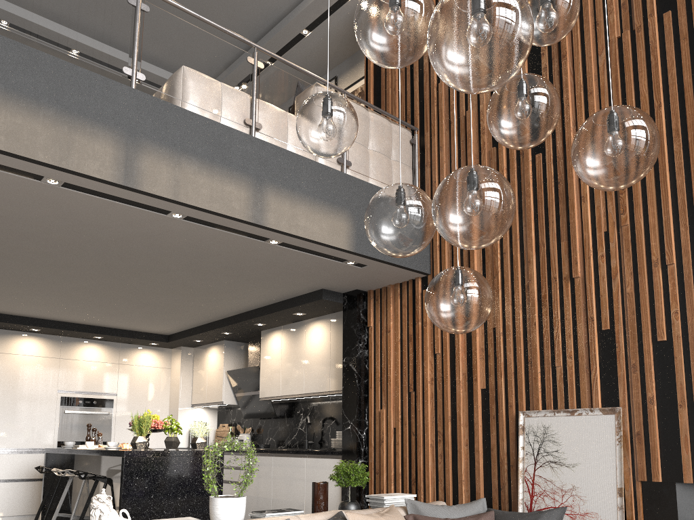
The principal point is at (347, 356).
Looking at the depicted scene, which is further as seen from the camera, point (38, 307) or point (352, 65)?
point (352, 65)

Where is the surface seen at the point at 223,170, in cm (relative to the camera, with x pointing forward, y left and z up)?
(378, 78, 118)

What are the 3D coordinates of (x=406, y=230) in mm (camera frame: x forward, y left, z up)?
(1843, -186, 392)

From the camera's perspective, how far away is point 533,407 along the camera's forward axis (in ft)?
13.7

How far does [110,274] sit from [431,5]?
13.9 feet

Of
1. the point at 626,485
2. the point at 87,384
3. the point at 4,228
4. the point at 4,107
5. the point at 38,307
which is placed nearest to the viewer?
the point at 4,107

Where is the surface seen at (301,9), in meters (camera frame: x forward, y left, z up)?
(6.28, 0.48, 3.68)

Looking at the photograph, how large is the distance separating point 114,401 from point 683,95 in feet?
23.0

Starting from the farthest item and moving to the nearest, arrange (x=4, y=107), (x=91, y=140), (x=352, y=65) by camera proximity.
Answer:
(x=352, y=65) → (x=91, y=140) → (x=4, y=107)

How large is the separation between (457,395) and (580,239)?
1465 mm

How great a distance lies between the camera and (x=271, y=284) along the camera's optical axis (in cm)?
537

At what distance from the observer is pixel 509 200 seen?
5.37 ft

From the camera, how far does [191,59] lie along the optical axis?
12.5 feet

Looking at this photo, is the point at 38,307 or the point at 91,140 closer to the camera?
the point at 91,140

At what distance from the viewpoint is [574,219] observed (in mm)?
4053

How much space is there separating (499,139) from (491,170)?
0.43 m

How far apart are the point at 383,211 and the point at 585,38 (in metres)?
3.29

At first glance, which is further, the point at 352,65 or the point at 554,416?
the point at 352,65

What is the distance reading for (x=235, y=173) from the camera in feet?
12.6

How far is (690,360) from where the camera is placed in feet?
11.3

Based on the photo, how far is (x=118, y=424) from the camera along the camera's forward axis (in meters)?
7.86

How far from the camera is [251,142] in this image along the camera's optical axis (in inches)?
155

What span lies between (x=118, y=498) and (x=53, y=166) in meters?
3.39
